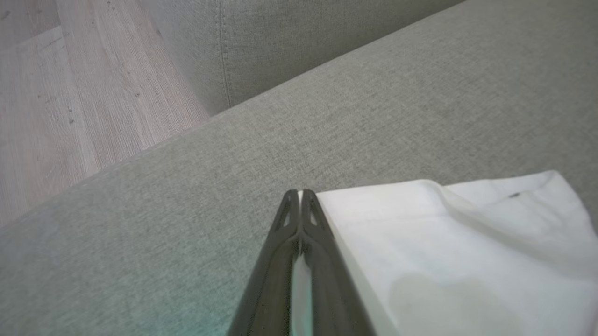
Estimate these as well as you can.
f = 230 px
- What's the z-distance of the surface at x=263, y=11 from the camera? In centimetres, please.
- ~19.5 centimetres
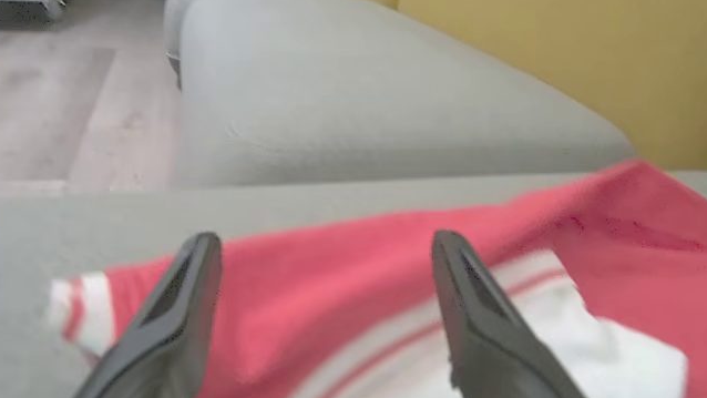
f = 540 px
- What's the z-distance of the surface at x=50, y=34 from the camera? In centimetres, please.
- ~218.9 centimetres
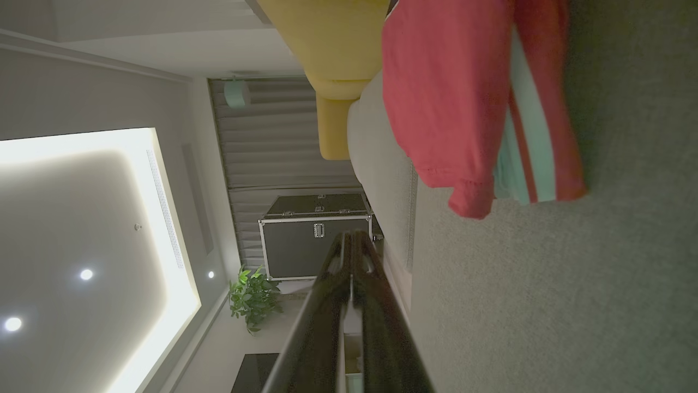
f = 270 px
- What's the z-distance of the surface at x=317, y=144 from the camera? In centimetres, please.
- ~360.6 centimetres
